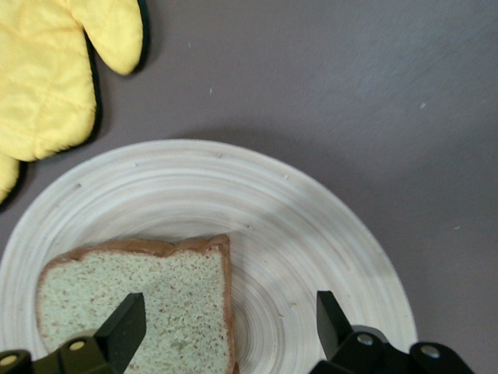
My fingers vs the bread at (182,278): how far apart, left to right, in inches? Looks like 1.3 in to the left.
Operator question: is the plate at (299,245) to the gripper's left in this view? no
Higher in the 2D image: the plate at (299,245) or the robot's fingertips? The plate at (299,245) is higher in the 2D image.
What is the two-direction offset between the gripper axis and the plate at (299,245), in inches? Shift 1.6 in to the right and 0.8 in up.
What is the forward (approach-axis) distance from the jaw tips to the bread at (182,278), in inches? About 1.2 in along the axis.
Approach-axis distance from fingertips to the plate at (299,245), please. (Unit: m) 0.028 m forward.
